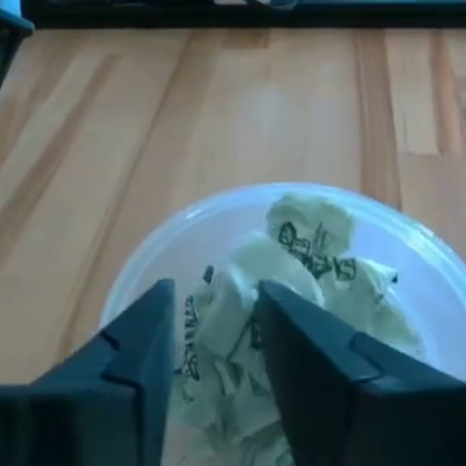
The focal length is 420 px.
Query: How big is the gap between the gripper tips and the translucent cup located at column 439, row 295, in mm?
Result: 65
